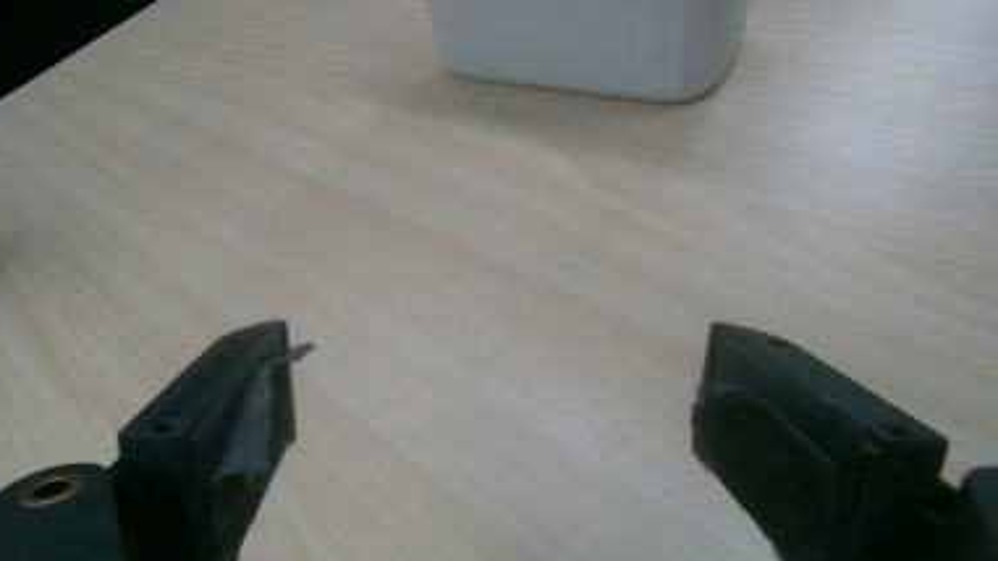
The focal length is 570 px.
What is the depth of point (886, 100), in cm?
22.5
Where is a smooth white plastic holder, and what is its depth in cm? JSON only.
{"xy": [629, 48], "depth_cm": 23.8}
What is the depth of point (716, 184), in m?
0.221
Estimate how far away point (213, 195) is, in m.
0.298
